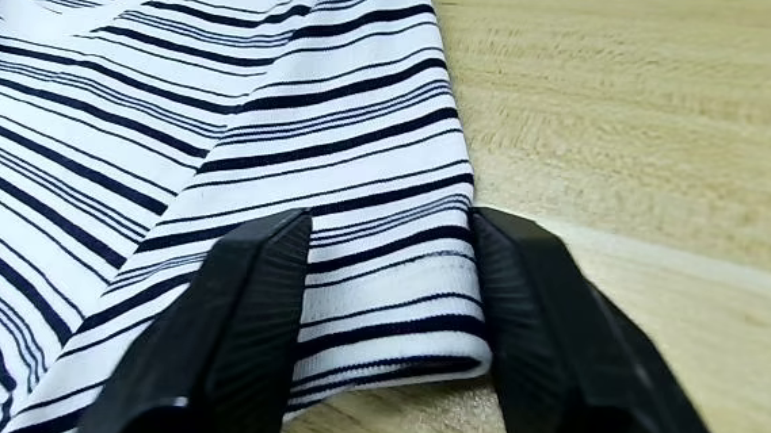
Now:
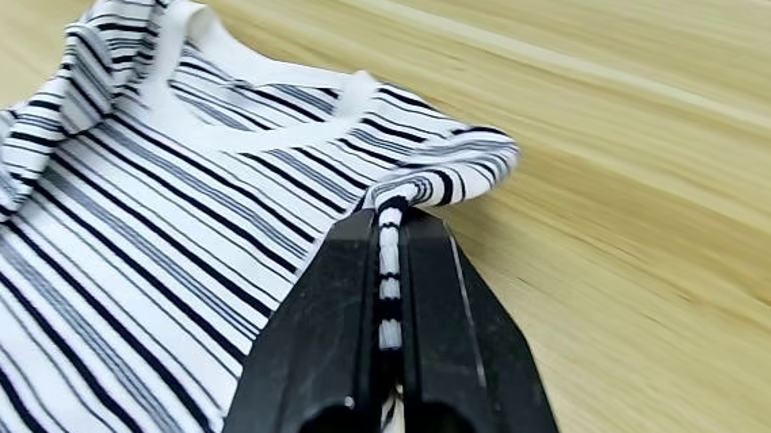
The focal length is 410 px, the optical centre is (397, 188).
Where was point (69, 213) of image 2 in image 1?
out of view
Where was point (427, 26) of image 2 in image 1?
out of view
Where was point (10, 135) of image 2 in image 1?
out of view
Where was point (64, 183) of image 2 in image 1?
out of view
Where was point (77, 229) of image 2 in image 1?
out of view
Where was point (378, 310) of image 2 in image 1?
on the gripper
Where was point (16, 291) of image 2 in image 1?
out of view
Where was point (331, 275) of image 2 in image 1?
on the gripper
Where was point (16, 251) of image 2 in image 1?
out of view
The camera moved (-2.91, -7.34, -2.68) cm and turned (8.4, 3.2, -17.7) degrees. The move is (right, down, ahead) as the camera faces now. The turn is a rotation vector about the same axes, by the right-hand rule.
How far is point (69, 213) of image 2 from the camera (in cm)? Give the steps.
Match in image 1: out of view, so can't triangulate
Depth ≈ 18.4 cm
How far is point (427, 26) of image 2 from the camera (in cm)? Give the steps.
Match in image 1: out of view, so can't triangulate
Depth ≈ 30.2 cm
